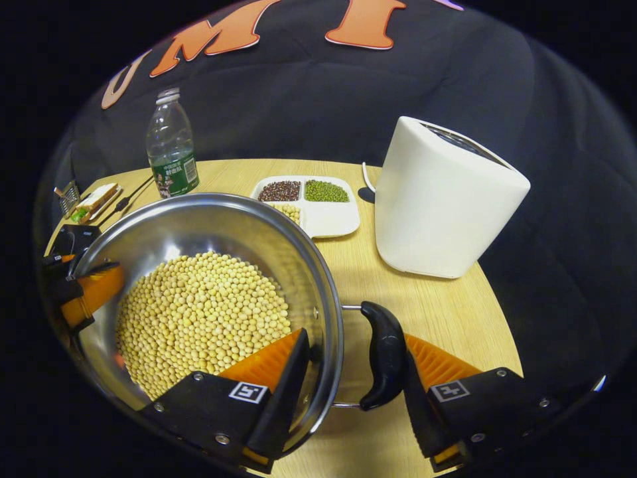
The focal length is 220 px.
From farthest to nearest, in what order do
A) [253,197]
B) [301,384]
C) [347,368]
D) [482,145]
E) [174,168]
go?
1. [482,145]
2. [253,197]
3. [174,168]
4. [347,368]
5. [301,384]

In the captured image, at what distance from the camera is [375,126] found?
47.1cm

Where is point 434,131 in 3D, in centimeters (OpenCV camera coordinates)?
(15.8, -17.8, 23.4)

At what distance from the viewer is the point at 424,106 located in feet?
1.32

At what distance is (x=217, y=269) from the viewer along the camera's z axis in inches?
8.00

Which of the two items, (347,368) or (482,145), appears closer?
(347,368)

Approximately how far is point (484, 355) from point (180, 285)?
1.075 feet

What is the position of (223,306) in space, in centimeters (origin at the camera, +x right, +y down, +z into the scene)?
(-9.0, 6.9, 17.4)

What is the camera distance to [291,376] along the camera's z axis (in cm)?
8.4

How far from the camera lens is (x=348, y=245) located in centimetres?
26.2

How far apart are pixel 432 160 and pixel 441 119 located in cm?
47.3

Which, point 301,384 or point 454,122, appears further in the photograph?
point 454,122

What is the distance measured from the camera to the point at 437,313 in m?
0.19

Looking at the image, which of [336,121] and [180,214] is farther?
[336,121]

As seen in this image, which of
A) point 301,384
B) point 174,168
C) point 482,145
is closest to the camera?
point 301,384

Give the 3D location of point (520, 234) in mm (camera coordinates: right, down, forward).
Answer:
(568, -20, 401)

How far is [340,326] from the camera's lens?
0.10m

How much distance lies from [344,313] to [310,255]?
0.274 feet

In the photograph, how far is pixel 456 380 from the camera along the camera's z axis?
54mm

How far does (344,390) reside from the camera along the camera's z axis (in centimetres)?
12.8

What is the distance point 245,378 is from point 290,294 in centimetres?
10.8

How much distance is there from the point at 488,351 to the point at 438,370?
0.502ft
